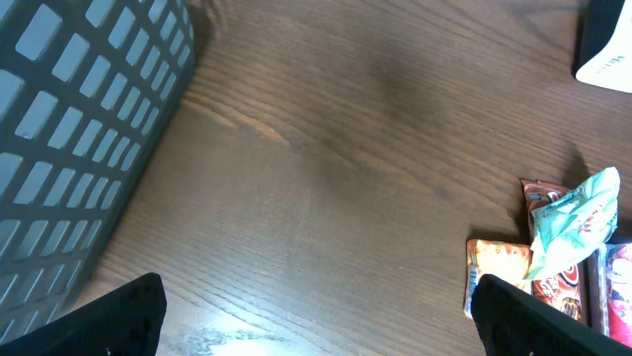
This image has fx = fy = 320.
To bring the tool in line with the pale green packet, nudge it right.
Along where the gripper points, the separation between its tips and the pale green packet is 171 millimetres.
